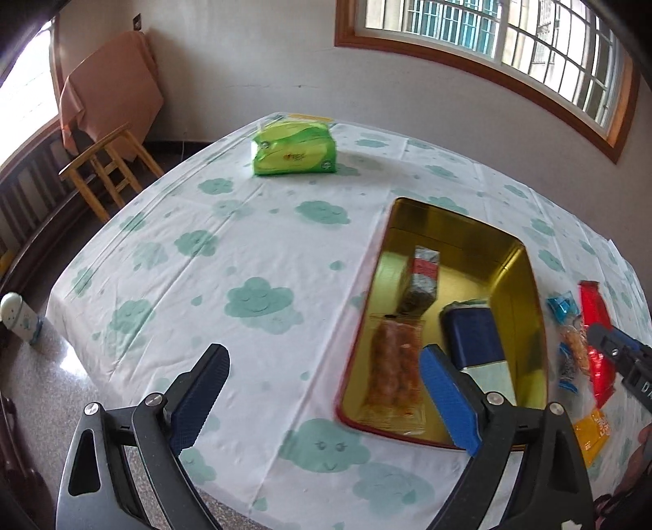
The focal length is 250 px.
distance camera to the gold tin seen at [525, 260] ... 21.9 cm.
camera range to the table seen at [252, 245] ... 28.0 cm.
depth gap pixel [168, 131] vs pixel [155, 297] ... 137.1 cm.
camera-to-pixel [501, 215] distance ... 34.6 cm.
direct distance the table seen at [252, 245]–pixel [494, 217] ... 37.6 cm.
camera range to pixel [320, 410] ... 17.7 cm.
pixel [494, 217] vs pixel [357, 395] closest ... Pixel [357, 395].
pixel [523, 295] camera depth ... 21.3 cm.
